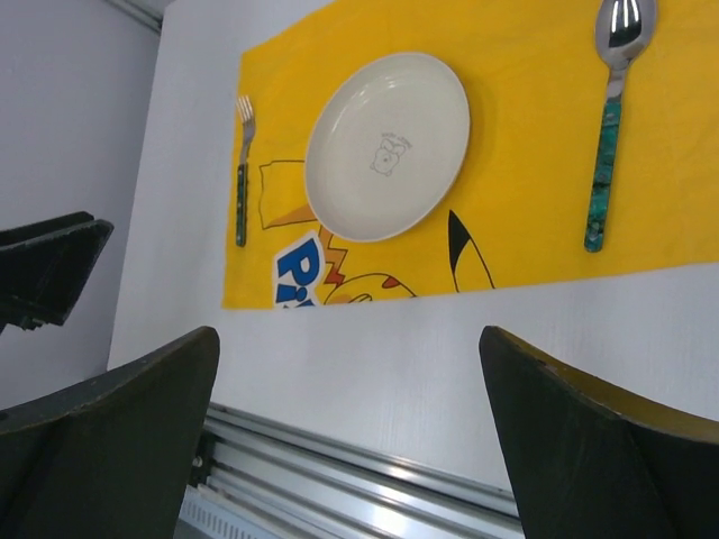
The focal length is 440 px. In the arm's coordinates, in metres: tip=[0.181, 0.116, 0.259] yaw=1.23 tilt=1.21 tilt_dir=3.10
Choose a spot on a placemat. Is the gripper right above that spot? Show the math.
Placemat: at (508, 225)
Going straight down, the gripper lands at: (542, 358)
Error right in the image ~ -0.017 m
Error up in the image ~ 0.113 m
Image right, in the arm's axes = (cos(yaw), sin(yaw)) = (cos(1.23), sin(1.23)) = (0.334, 0.942)
Image up, in the arm's axes = (-sin(yaw), cos(yaw)) = (-0.942, 0.334)
Move = error right * image right + error up * image up = -0.017 * (0.334, 0.942) + 0.113 * (-0.942, 0.334) = (-0.112, 0.022) m
New position = tip + move = (0.181, 0.116) + (-0.112, 0.022) = (0.069, 0.138) m
Length of the move = sqrt((-0.112)**2 + 0.022**2) = 0.114 m
Lined up (within 0.02 m)? 0.114 >= 0.02, so no
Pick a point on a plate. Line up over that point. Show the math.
Plate: at (390, 135)
Going straight down, the gripper lands at: (542, 358)
Error right in the image ~ -0.130 m
Error up in the image ~ 0.234 m
Image right, in the arm's axes = (cos(yaw), sin(yaw)) = (cos(1.23), sin(1.23)) = (0.334, 0.942)
Image up, in the arm's axes = (-sin(yaw), cos(yaw)) = (-0.942, 0.334)
Move = error right * image right + error up * image up = -0.130 * (0.334, 0.942) + 0.234 * (-0.942, 0.334) = (-0.264, -0.044) m
New position = tip + move = (0.181, 0.116) + (-0.264, -0.044) = (-0.083, 0.072) m
Length of the move = sqrt((-0.264)**2 + (-0.044)**2) = 0.268 m
Lined up to begin with (within 0.02 m)? 0.268 >= 0.02, so no
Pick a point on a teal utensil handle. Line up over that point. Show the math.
Teal utensil handle: at (612, 107)
Going straight down, the gripper lands at: (542, 358)
Error right in the image ~ 0.073 m
Error up in the image ~ 0.187 m
Image right, in the arm's axes = (cos(yaw), sin(yaw)) = (cos(1.23), sin(1.23)) = (0.334, 0.942)
Image up, in the arm's axes = (-sin(yaw), cos(yaw)) = (-0.942, 0.334)
Move = error right * image right + error up * image up = 0.073 * (0.334, 0.942) + 0.187 * (-0.942, 0.334) = (-0.152, 0.131) m
New position = tip + move = (0.181, 0.116) + (-0.152, 0.131) = (0.029, 0.247) m
Length of the move = sqrt((-0.152)**2 + 0.131**2) = 0.201 m
Lined up to begin with (within 0.02 m)? 0.201 >= 0.02, so no
